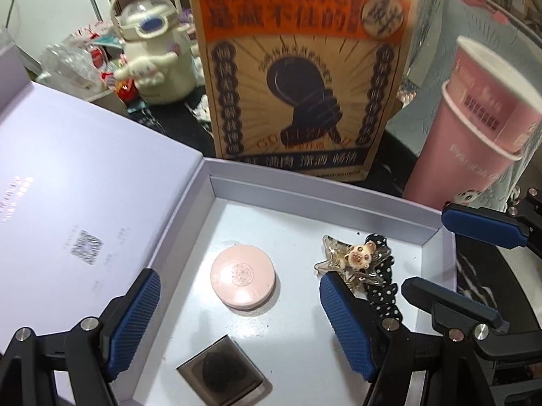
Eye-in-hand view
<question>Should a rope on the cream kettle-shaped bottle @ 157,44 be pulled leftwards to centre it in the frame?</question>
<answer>no</answer>
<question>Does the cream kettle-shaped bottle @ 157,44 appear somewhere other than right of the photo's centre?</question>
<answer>yes</answer>
